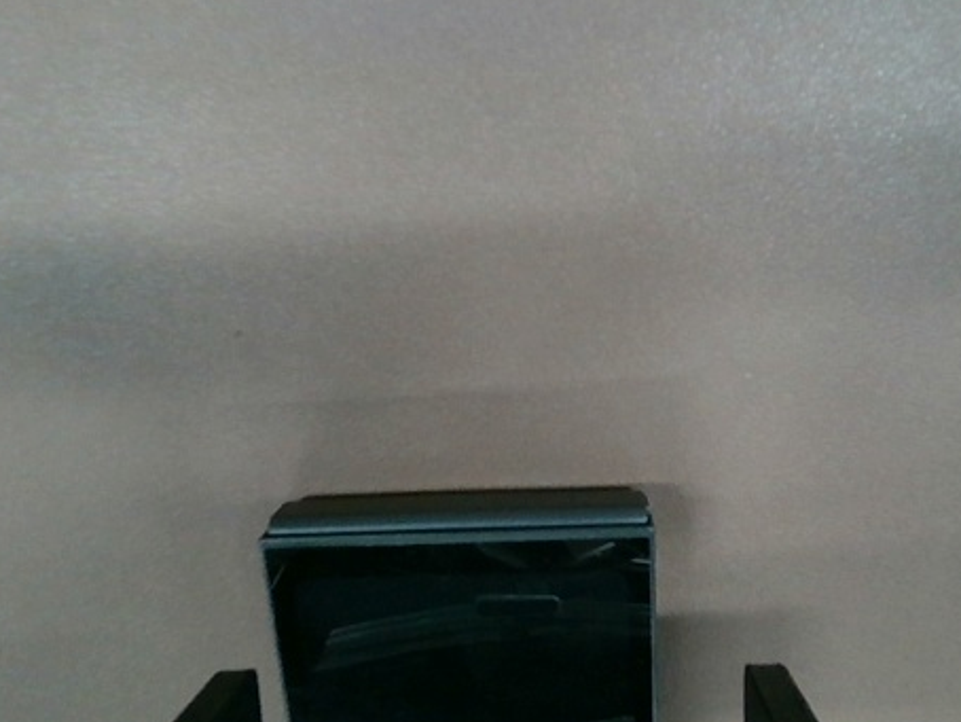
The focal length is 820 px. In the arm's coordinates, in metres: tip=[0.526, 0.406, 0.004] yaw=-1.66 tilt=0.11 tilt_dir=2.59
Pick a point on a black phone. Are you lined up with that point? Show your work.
Black phone: pixel (458, 699)
Going straight down, the gripper lands at: (503, 682)
Offset right in the image ≈ -0.007 m
Offset up in the image ≈ 0.005 m (as if seen from straight overhead; perspective puts the point's pixel below the landing spot)
Image right, in the arm's axes = (cos(yaw), sin(yaw)) = (cos(-1.66), sin(-1.66)) = (-0.089, -0.996)
Image up, in the arm's axes = (-sin(yaw), cos(yaw)) = (0.996, -0.089)
Move = offset right * image right + offset up * image up = -0.007 * (-0.089, -0.996) + 0.005 * (0.996, -0.089) = (0.006, 0.007) m
Goal = tip + move = (0.526, 0.406) + (0.006, 0.007) = (0.532, 0.413) m
Length of the move = sqrt(0.006^2 + 0.007^2) = 0.009 m
Lined up (within 0.02 m)? 0.009 < 0.02, so yes
